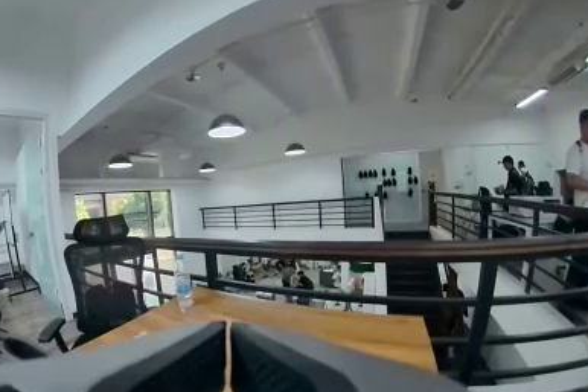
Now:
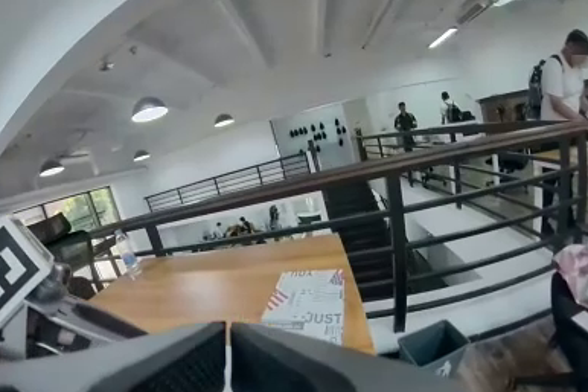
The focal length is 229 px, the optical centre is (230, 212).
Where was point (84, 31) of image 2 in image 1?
[181, 37]
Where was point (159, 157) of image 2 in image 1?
[223, 173]
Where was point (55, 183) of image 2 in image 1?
[120, 177]
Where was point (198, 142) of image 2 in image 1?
[265, 166]
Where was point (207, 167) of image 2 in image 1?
[269, 192]
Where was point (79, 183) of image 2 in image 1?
[143, 181]
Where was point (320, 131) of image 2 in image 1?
[391, 178]
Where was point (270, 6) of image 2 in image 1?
[361, 42]
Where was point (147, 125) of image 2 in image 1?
[219, 141]
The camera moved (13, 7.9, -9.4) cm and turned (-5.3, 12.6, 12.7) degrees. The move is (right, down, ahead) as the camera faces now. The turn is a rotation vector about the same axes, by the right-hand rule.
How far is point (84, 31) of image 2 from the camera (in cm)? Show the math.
Match in image 1: (181, 37)
Lens distortion: too large to triangulate
Depth by eye: about 102.6 cm
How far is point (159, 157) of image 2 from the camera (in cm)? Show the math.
Match in image 1: (223, 173)
Lens distortion: small
Without the rotation = (223, 173) rotated by (5.3, -12.6, -12.7) degrees = (160, 157)
Disparity in x = 160 - 159 = 1 px, too small to triangulate
Depth by eye: about 789.7 cm
